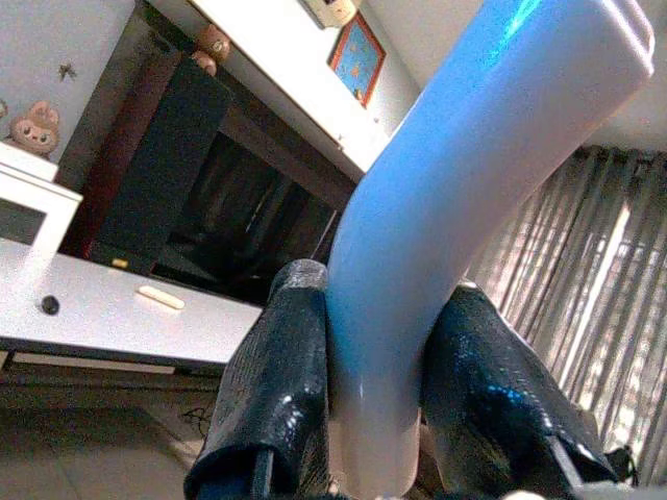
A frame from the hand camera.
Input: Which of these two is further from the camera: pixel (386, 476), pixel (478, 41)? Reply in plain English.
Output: For pixel (386, 476) versus pixel (478, 41), the deeper object is pixel (386, 476).
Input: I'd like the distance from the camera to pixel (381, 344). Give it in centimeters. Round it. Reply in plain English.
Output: From the look of it, pixel (381, 344) is 8 cm from the camera.
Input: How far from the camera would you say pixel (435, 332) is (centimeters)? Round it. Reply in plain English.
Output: Pixel (435, 332) is at a depth of 8 cm.
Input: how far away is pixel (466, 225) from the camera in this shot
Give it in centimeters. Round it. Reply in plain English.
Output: From the look of it, pixel (466, 225) is 7 cm from the camera.
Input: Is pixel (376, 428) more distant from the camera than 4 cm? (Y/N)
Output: Y
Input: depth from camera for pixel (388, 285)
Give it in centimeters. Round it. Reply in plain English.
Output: The image puts pixel (388, 285) at a depth of 7 cm.
